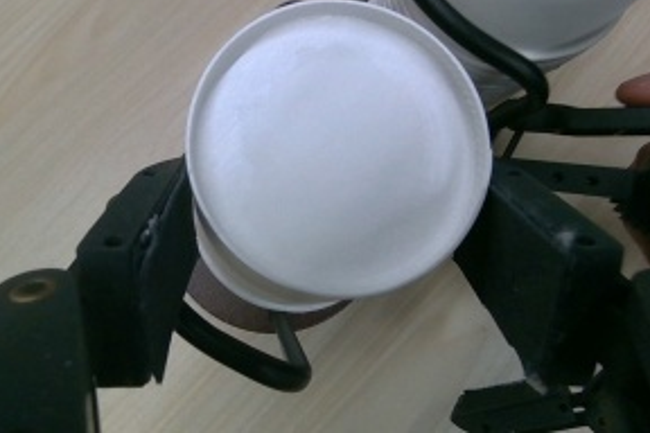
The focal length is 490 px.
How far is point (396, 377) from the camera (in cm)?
23.7
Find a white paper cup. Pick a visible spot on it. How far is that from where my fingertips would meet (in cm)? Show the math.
Where the fingertips would meet: at (322, 195), depth ≈ 11.4 cm
White paper cup: at (341, 156), depth ≈ 8.5 cm
Ahead = object depth - fingertip depth = 8.5 - 11.4 = -2.9 cm
Right of the fingertips ≈ 0.1 cm
Down from the fingertips ≈ -0.8 cm
Distance = √(ahead² + right² + down²) = √((-2.9)² + 0.1² + (-0.8)²) = 3.0 cm
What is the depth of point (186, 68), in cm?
26.2
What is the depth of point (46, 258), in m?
0.237
